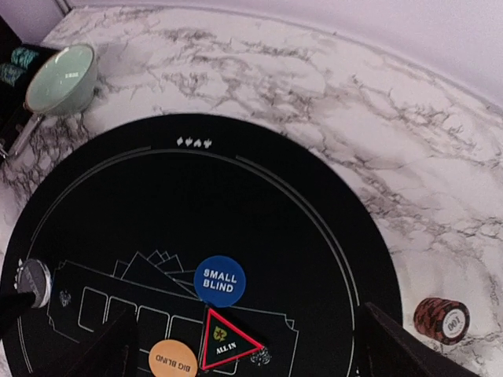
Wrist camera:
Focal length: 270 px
**In a top-to-bottom list of what's in the photo, would the red-edged all-in triangle be placed after the blue small blind disc at column 220, row 280?
[a] yes
[b] no**
a

**Reading the image line by line, starting at the top like a page of text, which of the blue small blind disc at column 220, row 280 or the orange big blind disc at column 172, row 361 comes earlier?
[a] the blue small blind disc
[b] the orange big blind disc**
a

